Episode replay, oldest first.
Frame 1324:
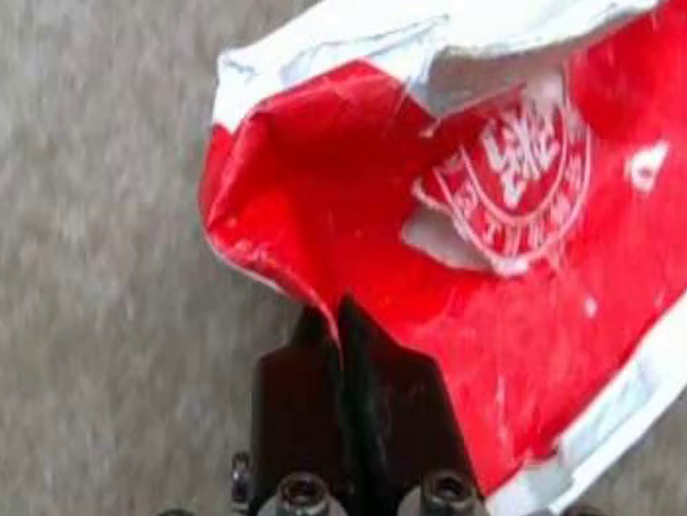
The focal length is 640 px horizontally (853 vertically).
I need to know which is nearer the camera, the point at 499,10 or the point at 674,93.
The point at 499,10.
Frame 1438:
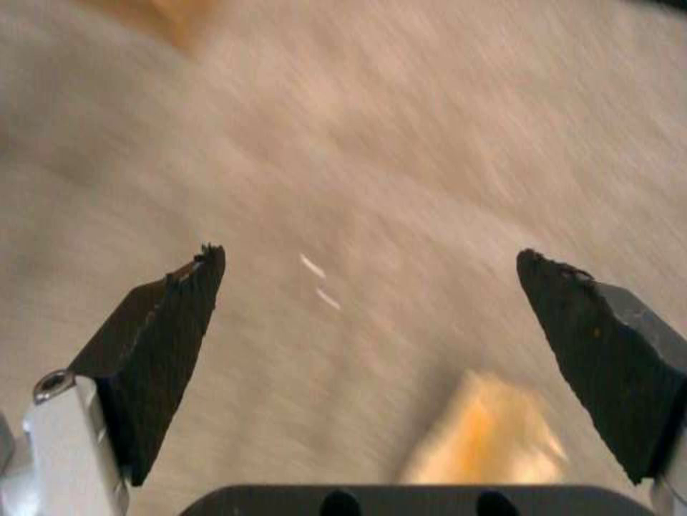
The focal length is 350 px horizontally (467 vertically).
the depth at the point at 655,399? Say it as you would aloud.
Seven centimetres.
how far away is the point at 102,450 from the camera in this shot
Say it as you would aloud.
Six centimetres.
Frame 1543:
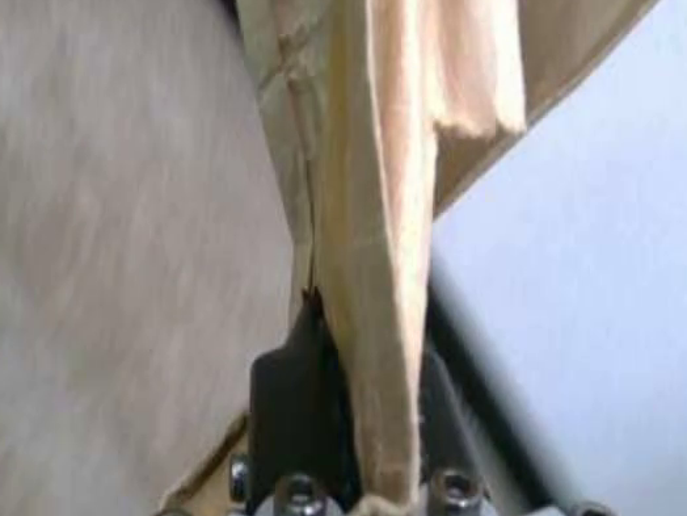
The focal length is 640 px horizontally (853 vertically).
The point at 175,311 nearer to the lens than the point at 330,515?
No.
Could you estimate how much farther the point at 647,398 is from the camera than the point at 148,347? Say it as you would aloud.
Nineteen centimetres.
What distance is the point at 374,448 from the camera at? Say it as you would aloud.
Ten centimetres.
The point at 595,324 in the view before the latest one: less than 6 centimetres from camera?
No.
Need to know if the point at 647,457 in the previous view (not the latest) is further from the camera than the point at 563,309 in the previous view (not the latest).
No.
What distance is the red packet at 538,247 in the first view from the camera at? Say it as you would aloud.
Fourteen centimetres.
